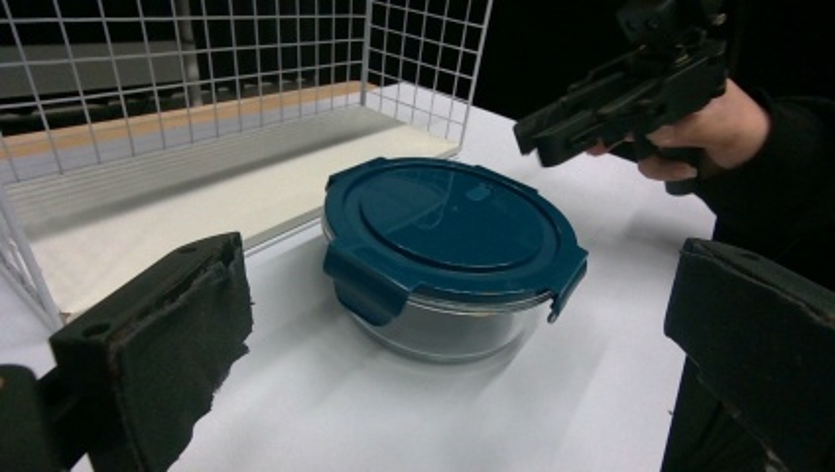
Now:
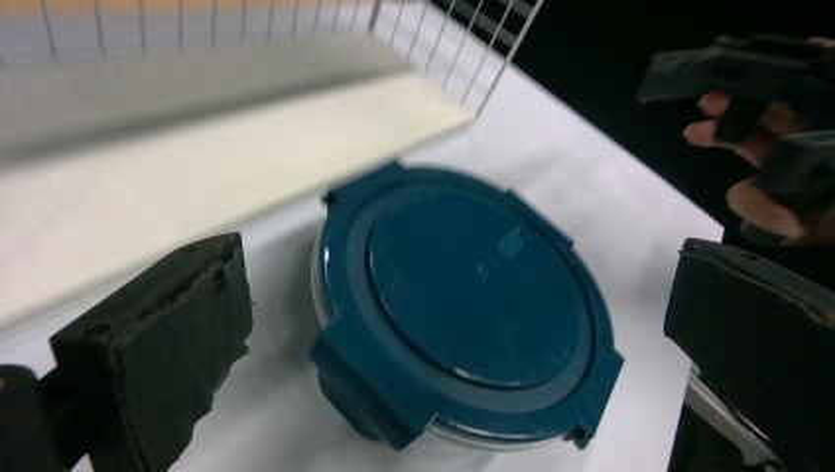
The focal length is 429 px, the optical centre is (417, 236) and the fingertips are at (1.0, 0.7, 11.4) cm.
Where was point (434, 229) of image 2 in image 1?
[413, 189]
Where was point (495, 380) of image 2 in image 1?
[472, 265]
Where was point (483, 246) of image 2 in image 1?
[455, 195]
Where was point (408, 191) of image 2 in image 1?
[391, 172]
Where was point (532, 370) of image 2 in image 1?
[504, 258]
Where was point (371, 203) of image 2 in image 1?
[362, 181]
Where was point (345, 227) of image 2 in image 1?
[342, 195]
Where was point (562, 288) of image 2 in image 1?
[526, 213]
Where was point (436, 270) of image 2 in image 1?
[416, 210]
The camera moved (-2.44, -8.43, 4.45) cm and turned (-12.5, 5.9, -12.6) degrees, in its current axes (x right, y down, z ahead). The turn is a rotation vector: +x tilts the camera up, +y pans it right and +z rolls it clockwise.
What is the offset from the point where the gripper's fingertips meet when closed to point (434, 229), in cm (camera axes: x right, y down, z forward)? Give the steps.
In image 1: (413, 189)
Lens distortion: small
With the camera's turn undone = (413, 189) rotated by (12.5, -5.9, 12.6) degrees = (389, 86)
Parallax in y = 86 - 229 = -143 px
Pixels from centre = 86 - 236 = -150 px
Depth = (focal length * move down - pixels from centre * move ahead) / parallax = (429 * (-8.43) - (-150) * 4.45) / (-143) = (-3616.47 - (-667.5)) / (-143) = -2948.97 / (-143) = 20.6 cm
Right of the camera = (x - centre x) * depth / focal length = (434 - 417) * 20.6 / 429 = 0.8 cm
Down from the camera = (y - centre y) * depth / focal length = (229 - 236) * 20.6 / 429 = -0.3 cm
Offset = (right, down, depth) - fingertips = (0.8, -0.3, 20.6) - (1.0, 0.7, 11.4) = (-0.2, -1.0, 9.2) cm
Between the fingers? no
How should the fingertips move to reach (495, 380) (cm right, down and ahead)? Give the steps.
In image 1: (472, 265)
Lens distortion: small
With the camera's turn undone = (472, 265) rotated by (12.5, -5.9, 12.6) degrees = (431, 178)
Parallax in y = 178 - 380 = -202 px
Pixels from centre = 178 - 236 = -58 px
Depth = (focal length * move down - pixels from centre * move ahead) / parallax = (429 * (-8.43) - (-58) * 4.45) / (-202) = (-3616.47 - (-258.1)) / (-202) = -3358.37 / (-202) = 16.6 cm
Right of the camera = (x - centre x) * depth / focal length = (495 - 417) * 16.6 / 429 = 3.0 cm
Down from the camera = (y - centre y) * depth / focal length = (380 - 236) * 16.6 / 429 = 5.6 cm
Offset = (right, down, depth) - fingertips = (3.0, 5.6, 16.6) - (1.0, 0.7, 11.4) = (2.0, 4.9, 5.2) cm
Between the fingers? no
